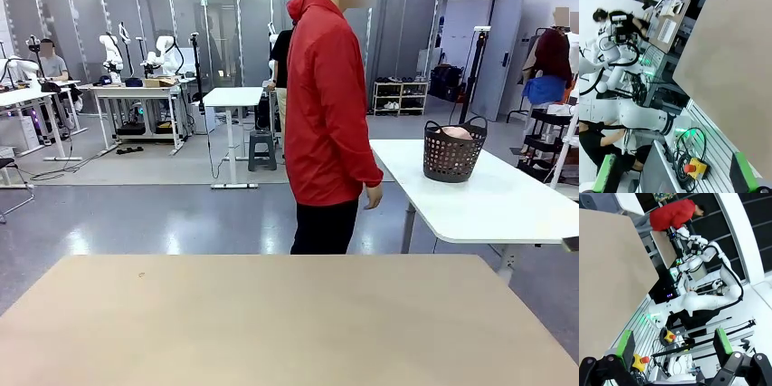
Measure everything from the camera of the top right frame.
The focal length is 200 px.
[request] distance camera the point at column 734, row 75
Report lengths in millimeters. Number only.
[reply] 680
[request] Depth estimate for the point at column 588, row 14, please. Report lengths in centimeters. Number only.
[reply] 338.5
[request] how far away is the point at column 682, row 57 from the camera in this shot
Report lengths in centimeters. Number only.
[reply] 116.1
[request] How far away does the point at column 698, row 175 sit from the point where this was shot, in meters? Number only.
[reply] 0.845
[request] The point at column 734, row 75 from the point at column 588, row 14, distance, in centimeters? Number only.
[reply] 358.7
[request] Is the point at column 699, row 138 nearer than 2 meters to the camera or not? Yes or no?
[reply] Yes
